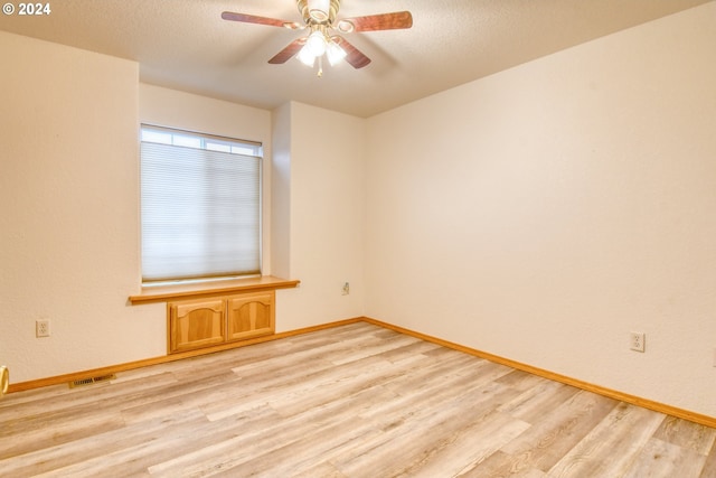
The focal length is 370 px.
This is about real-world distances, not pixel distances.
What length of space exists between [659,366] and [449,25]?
8.31 feet

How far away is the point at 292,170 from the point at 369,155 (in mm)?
1023

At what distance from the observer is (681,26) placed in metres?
2.21

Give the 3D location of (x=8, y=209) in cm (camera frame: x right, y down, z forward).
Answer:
(-242, -20, 255)

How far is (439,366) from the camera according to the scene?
10.1 feet

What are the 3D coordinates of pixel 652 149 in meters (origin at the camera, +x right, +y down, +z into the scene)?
(1.86, -0.56, 2.33)

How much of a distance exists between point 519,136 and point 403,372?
6.97 ft

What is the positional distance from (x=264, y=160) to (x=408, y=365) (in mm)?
2680

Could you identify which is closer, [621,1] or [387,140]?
[621,1]

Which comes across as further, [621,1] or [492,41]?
[492,41]

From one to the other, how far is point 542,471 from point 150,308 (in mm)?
2980

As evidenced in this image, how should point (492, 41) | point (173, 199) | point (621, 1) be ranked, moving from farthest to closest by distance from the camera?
point (173, 199)
point (492, 41)
point (621, 1)

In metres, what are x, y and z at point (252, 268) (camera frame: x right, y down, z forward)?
(-1.19, 0.33, 4.14)

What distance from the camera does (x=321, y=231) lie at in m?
4.17

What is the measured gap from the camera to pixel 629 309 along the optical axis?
2.44 m

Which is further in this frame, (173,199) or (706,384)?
(173,199)

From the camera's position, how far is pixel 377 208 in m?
4.35

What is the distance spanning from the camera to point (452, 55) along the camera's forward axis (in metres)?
2.77

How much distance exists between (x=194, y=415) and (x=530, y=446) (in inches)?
76.9

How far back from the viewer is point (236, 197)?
13.1ft

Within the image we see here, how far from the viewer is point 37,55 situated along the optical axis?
261 centimetres

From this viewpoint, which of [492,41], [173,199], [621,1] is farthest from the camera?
[173,199]

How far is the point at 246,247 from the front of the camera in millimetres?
4070
